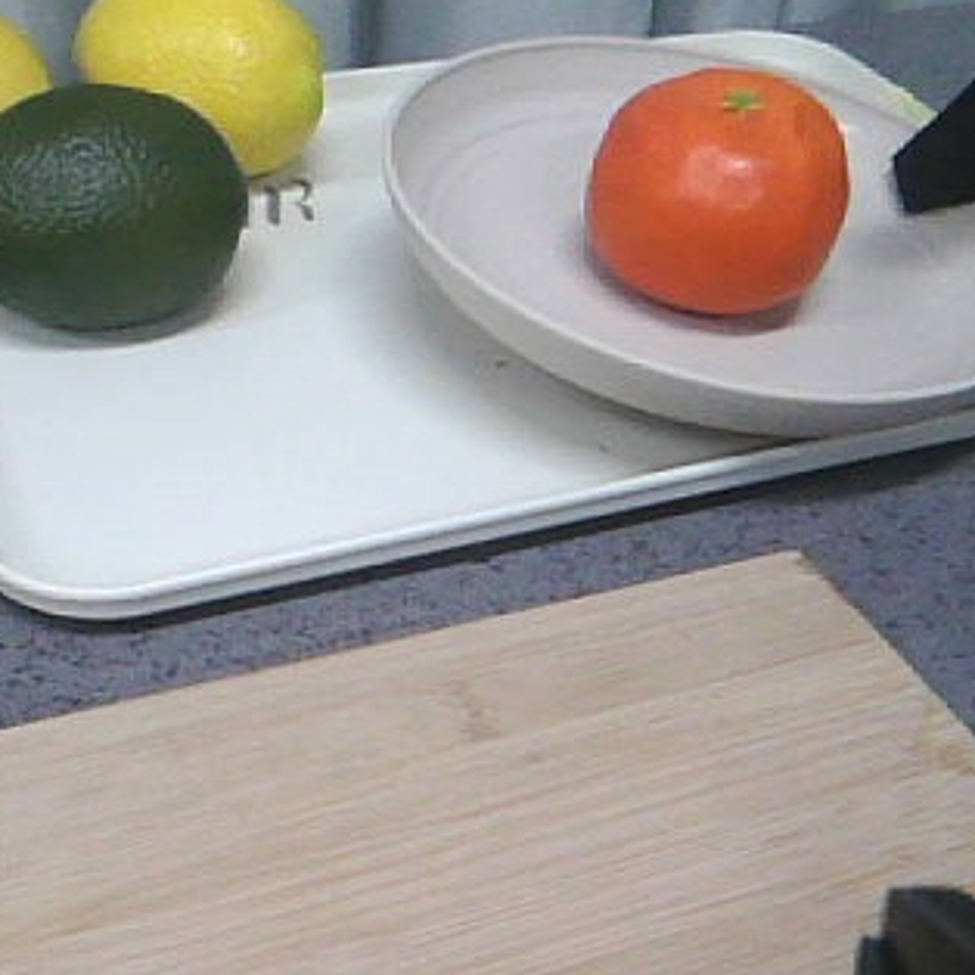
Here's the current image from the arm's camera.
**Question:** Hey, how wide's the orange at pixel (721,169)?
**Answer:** 7.1 cm

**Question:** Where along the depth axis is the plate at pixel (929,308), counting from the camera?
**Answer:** 46.4 cm

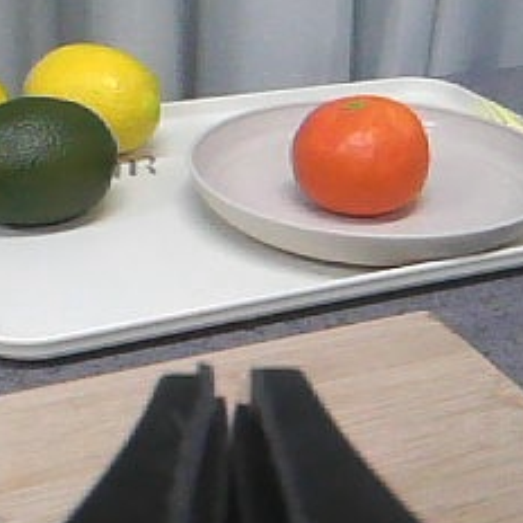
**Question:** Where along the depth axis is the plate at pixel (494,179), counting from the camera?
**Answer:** 62.0 cm

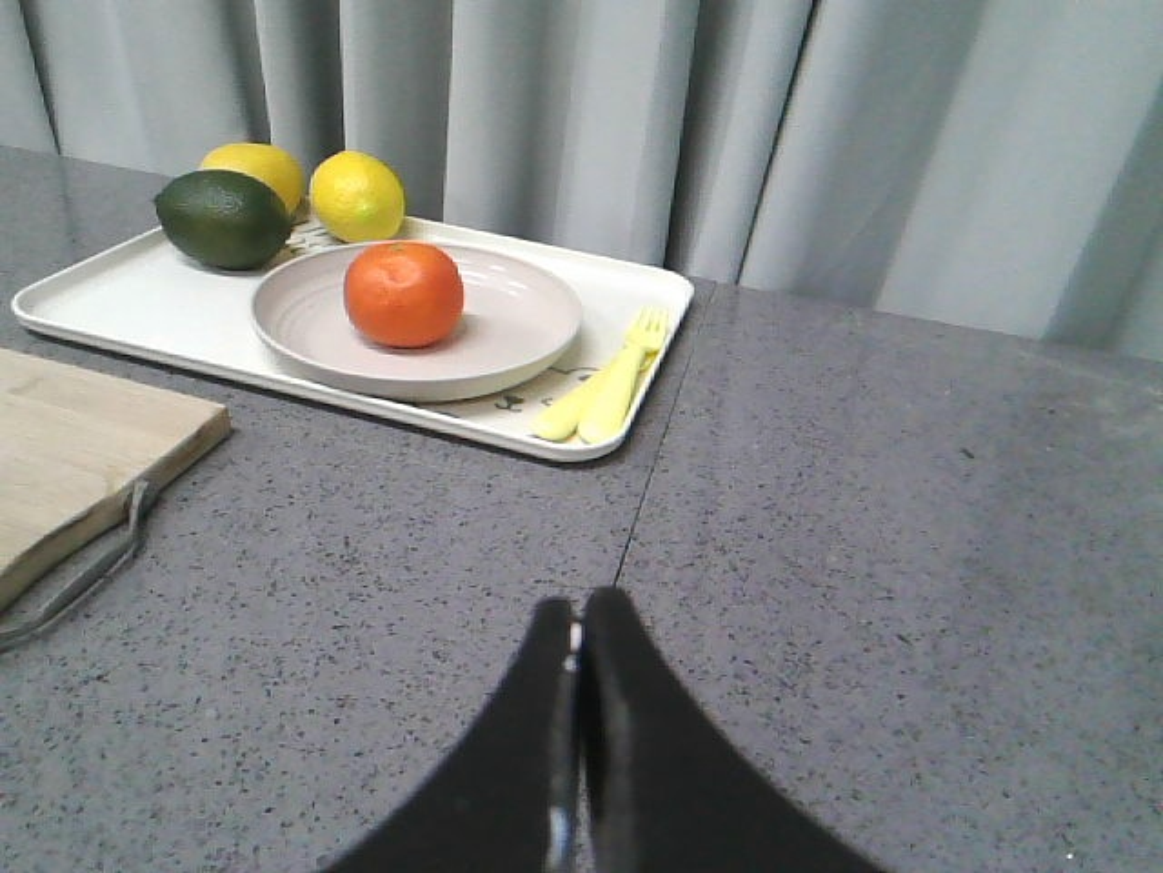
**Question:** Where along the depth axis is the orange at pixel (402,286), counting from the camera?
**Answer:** 50.6 cm

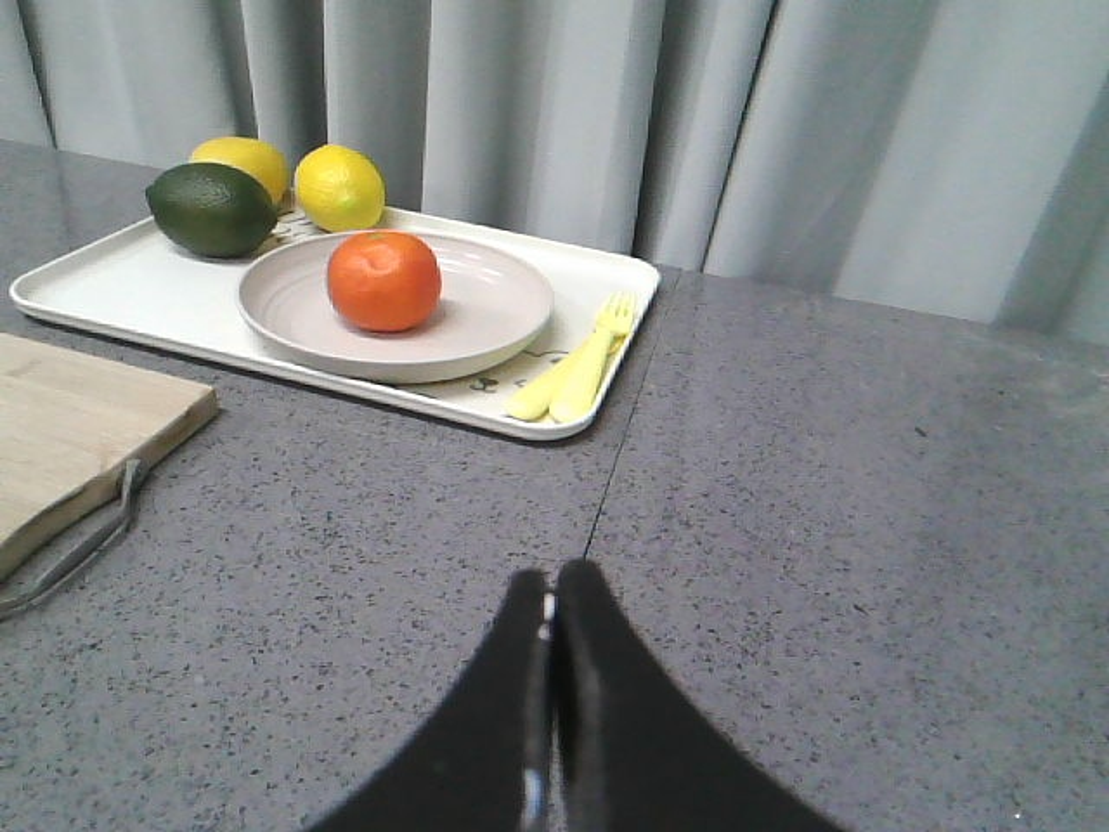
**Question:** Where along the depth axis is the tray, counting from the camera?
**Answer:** 58.3 cm

